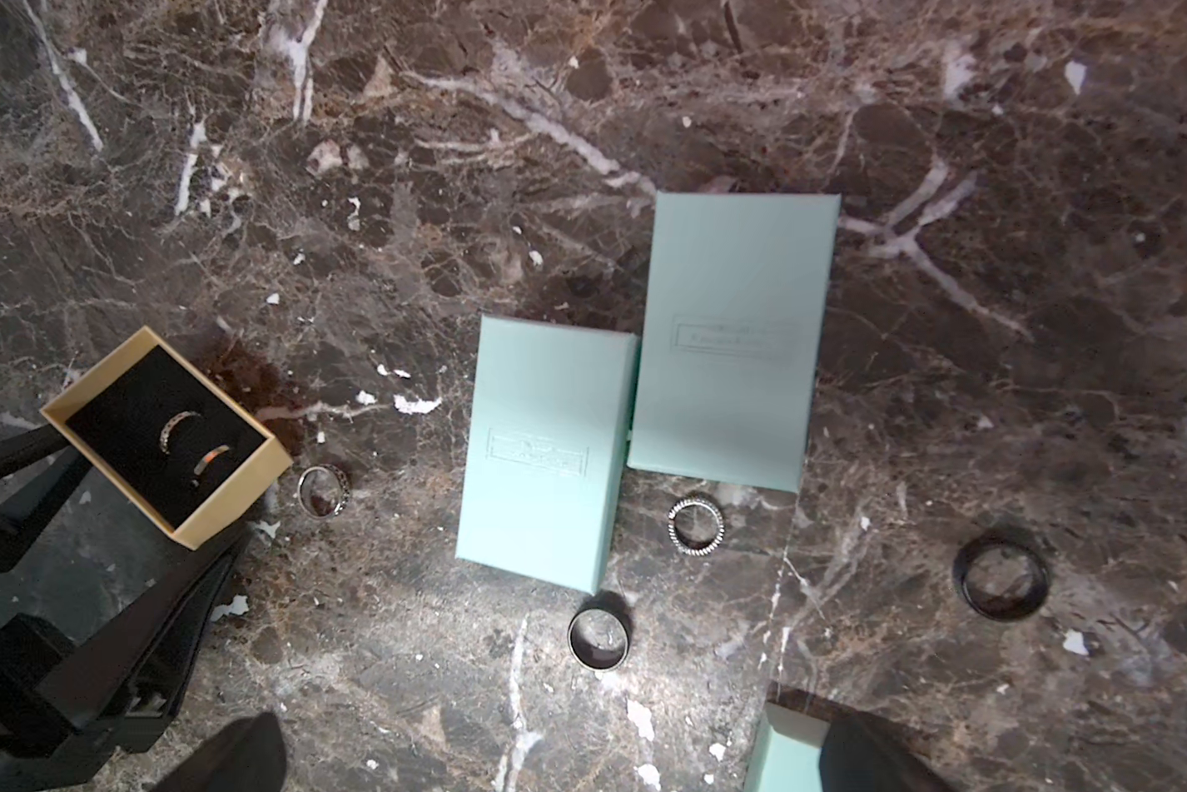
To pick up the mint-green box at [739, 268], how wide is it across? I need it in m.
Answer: 0.050 m
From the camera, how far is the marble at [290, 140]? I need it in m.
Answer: 0.236 m
